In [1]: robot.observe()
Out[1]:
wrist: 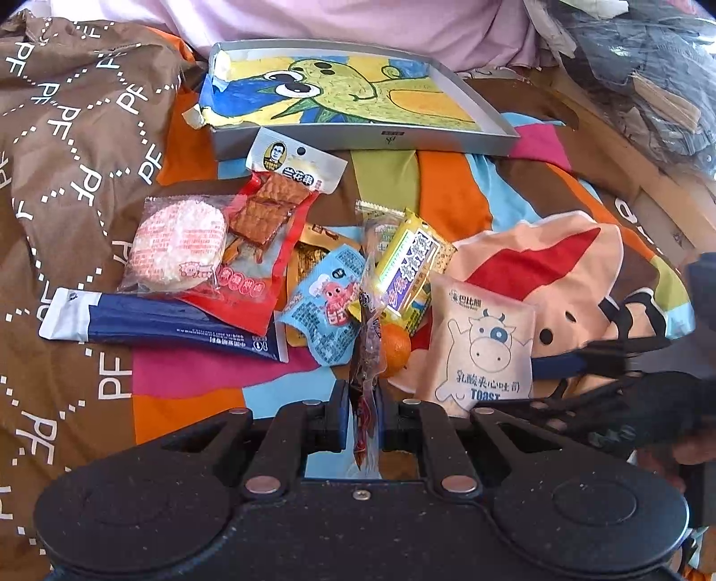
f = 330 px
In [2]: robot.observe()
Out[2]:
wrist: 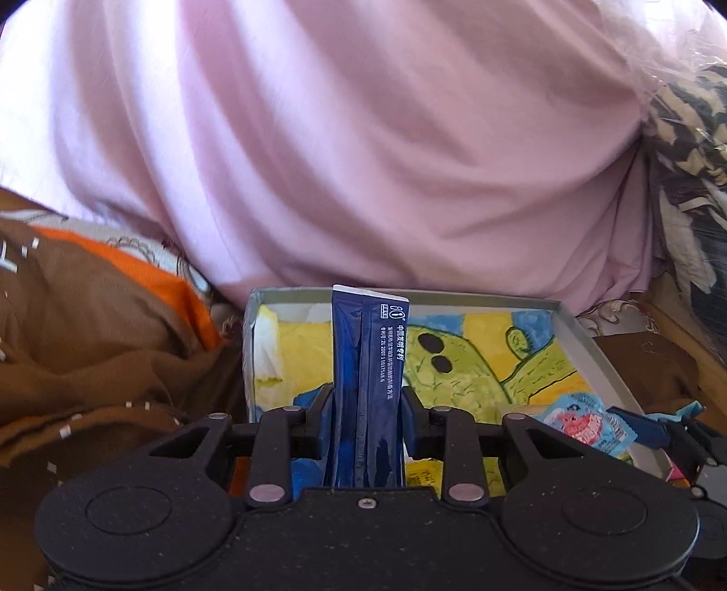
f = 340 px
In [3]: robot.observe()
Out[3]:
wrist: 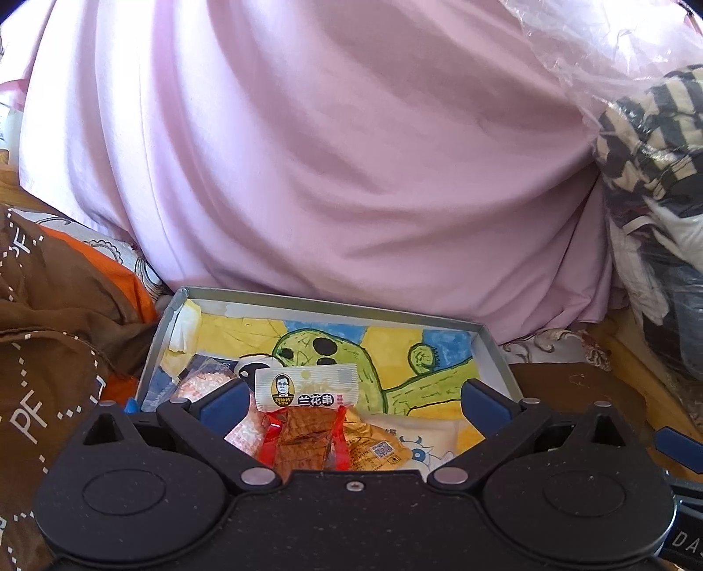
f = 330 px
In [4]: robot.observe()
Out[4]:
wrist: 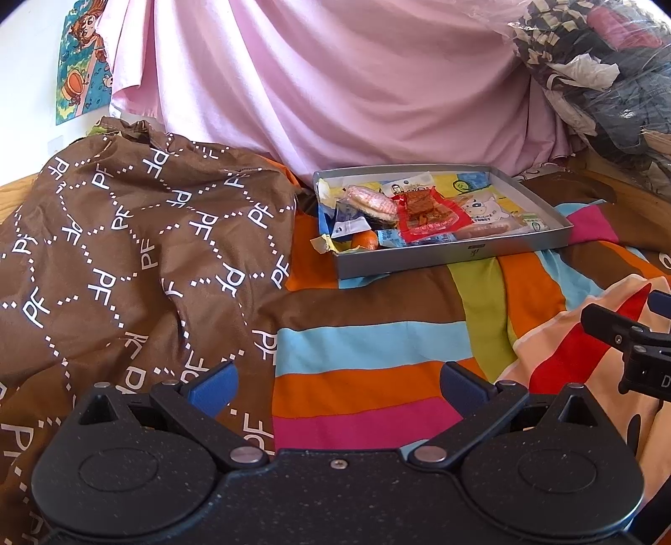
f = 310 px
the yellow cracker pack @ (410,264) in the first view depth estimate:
25.8 cm.
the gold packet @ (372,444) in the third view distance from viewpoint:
22.7 cm.
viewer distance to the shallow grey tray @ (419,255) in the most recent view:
33.9 cm.
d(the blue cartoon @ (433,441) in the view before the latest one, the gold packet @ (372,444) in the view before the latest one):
5.1 cm.
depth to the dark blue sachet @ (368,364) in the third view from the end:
13.0 cm.
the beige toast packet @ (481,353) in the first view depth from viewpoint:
22.5 cm.
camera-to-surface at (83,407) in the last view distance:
6.6 cm.
